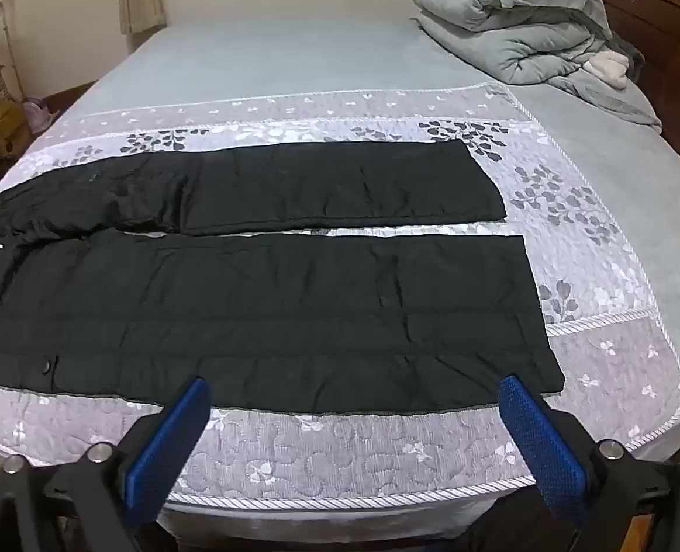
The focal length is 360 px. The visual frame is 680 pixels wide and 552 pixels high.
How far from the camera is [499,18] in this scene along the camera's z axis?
0.559 meters

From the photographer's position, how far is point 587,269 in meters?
0.269

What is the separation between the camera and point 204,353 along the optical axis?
207 mm

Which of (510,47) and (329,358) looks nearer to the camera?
(329,358)

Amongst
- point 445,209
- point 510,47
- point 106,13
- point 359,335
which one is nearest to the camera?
point 359,335

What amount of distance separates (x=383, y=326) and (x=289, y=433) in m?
0.088

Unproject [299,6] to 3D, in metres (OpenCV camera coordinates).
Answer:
(-0.181, -1.103, 1.157)

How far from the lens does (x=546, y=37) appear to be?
1.813ft

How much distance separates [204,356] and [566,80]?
83.2cm

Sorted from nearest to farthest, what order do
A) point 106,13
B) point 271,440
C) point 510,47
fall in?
point 271,440, point 510,47, point 106,13

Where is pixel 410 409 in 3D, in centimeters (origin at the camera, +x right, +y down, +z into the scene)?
(4.0, 7.8, 19.5)

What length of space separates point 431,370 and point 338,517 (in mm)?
105

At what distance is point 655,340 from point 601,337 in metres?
0.069

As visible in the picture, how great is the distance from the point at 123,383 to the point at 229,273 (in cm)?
10.7

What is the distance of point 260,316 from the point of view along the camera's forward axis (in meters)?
0.225

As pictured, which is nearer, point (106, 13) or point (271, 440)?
point (271, 440)

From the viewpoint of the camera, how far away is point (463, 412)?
196mm

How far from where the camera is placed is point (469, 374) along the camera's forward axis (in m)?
0.204

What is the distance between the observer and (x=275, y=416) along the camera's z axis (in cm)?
19.2

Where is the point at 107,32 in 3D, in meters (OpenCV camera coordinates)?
(-1.097, -1.118, 1.105)

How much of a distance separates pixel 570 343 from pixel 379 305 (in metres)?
0.146

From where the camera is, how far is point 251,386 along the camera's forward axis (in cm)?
19.8

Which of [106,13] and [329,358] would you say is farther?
[106,13]
